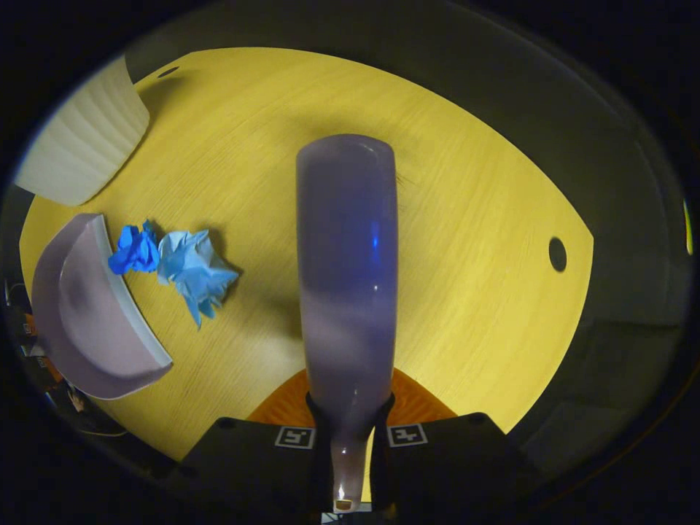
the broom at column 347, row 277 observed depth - 7.8 cm
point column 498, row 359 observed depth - 21.5 cm
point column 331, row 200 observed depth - 7.7 cm
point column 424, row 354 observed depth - 19.4 cm
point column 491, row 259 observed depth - 21.4 cm
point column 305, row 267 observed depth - 8.3 cm
